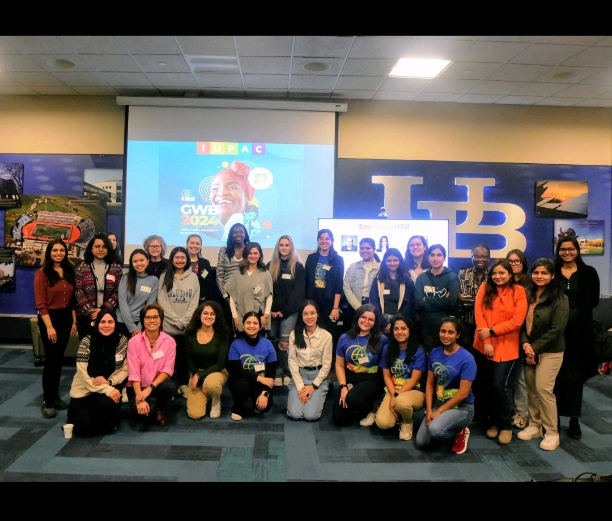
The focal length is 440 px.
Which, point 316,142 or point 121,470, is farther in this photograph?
point 316,142

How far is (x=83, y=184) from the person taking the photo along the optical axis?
17.6ft

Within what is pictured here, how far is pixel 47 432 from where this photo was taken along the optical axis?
2969 millimetres

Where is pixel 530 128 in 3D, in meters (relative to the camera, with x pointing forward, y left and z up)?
(5.54, -2.85, 1.68)

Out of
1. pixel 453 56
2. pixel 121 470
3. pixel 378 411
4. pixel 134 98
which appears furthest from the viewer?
pixel 134 98

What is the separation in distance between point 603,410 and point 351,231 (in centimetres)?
276

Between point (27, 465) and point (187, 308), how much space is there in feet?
4.82

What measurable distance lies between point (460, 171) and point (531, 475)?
3828 mm

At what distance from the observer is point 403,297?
3.69m

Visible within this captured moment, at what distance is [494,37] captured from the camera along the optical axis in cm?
366

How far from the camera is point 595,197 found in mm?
5602

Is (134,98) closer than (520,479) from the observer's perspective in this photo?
No

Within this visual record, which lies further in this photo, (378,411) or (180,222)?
(180,222)

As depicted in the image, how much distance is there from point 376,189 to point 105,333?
357 cm

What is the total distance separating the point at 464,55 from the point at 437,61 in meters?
0.27

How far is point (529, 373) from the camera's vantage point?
3.02m

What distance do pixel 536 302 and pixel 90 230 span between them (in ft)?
16.0

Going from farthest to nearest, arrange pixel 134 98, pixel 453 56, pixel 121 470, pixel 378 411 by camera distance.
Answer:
pixel 134 98, pixel 453 56, pixel 378 411, pixel 121 470

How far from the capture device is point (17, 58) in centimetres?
430

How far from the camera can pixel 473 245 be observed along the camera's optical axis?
5.49m

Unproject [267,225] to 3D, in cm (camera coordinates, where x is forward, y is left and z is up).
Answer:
(530, 47, 42)

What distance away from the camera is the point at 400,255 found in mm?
3729

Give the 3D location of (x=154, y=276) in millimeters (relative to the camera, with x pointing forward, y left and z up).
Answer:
(3598, 1249, -134)
